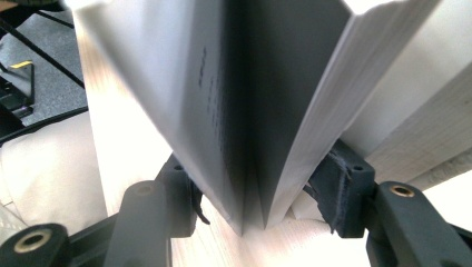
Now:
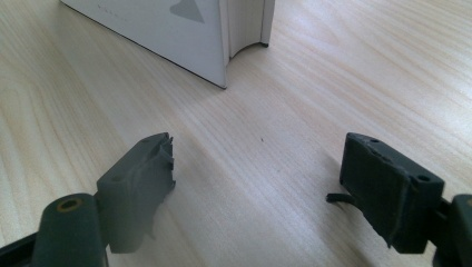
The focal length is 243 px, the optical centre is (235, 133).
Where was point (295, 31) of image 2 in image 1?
hidden
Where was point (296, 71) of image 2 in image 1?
hidden
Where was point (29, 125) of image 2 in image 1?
hidden
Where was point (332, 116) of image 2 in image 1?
hidden
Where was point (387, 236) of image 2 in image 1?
on the gripper
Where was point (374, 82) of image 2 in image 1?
hidden
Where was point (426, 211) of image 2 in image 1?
on the gripper
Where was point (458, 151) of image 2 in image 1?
out of view
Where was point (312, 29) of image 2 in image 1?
hidden
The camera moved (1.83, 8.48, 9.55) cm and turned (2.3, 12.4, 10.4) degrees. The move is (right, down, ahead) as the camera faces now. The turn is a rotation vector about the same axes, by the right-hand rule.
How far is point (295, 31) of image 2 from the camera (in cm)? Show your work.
Match in image 1: hidden, so can't triangulate
Depth by eye ~ 15.3 cm
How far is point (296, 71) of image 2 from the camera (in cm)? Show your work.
Match in image 1: hidden, so can't triangulate
Depth by eye ~ 13.6 cm
